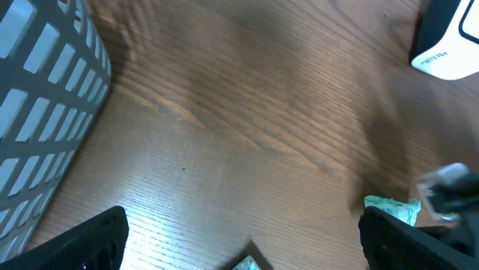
- how far left right up down to get on the grey basket at pixel <55, 66>
[centimeters]
- Left 10.2 cm, up 4.8 cm.
- Compute the distance along the gripper's forward axis from the finger tips to the grey basket at pixel <55, 66>. [centimeters]
- 6.6 cm.
